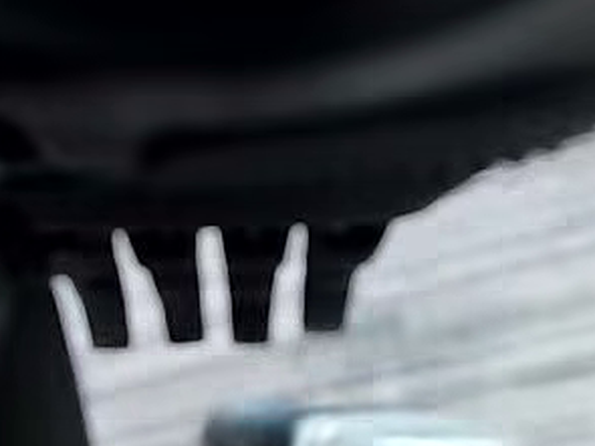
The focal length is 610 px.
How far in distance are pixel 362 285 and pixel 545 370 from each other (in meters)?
0.186

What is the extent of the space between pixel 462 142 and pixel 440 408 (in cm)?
55.0

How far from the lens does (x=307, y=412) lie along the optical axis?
0.585 m

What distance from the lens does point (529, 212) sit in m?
0.615

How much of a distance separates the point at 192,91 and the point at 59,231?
0.030 meters

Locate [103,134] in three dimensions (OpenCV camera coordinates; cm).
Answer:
(-1.8, -0.8, 5.7)

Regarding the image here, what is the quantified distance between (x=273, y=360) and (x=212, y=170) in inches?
22.15

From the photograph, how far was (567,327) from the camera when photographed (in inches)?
22.82

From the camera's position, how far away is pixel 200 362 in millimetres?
620

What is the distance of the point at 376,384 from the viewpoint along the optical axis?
583mm

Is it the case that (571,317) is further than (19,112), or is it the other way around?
(571,317)

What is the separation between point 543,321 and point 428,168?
1.860 feet

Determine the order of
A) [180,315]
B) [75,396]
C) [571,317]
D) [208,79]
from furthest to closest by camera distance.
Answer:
[571,317], [180,315], [75,396], [208,79]

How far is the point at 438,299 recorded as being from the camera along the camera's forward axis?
0.600m

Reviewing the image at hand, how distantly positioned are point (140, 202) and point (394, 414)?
1.802 feet

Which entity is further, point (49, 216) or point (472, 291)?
point (472, 291)

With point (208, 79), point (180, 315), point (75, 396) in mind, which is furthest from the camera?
point (180, 315)

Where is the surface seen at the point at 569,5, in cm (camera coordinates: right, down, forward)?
(2.1, -1.6, 5.4)

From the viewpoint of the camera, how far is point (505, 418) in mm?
560

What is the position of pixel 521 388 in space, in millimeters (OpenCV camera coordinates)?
(207, 154, 567)

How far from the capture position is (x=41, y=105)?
0.054 metres

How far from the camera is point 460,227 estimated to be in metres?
0.619
